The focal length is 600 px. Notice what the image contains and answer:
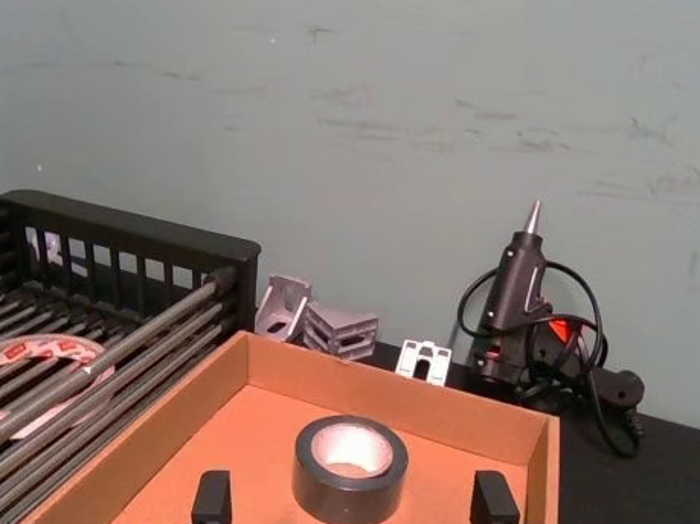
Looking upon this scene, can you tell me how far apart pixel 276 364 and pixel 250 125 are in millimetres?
197

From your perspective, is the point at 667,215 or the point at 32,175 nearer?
the point at 667,215

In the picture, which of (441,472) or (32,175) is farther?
(32,175)

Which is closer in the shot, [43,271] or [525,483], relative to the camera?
[525,483]

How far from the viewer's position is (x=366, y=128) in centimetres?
44.2

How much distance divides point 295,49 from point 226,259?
0.558 ft

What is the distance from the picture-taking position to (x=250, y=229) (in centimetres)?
50.3

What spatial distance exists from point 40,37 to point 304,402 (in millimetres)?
401

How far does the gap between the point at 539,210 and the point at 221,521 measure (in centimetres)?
31.4

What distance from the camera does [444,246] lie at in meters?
0.444

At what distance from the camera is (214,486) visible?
0.166 meters

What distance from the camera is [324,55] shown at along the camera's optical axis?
438 mm

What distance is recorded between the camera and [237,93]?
47.3cm

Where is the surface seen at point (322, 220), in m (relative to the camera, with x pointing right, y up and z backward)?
(-0.022, 0.032, -0.476)

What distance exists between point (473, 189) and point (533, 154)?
45 mm

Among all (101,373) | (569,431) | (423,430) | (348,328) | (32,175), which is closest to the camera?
(101,373)

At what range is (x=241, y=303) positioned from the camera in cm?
38.7

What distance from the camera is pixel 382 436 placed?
1.049 feet

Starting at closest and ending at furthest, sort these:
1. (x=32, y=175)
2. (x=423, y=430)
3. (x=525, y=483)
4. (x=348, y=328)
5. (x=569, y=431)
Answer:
(x=525, y=483) < (x=423, y=430) < (x=569, y=431) < (x=348, y=328) < (x=32, y=175)

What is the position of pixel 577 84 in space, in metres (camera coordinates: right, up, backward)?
(0.140, 0.109, -0.383)

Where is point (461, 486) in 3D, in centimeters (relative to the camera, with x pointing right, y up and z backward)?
(6.2, -12.5, -32.6)

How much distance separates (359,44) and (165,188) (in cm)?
21.1

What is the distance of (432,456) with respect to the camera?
1.145ft
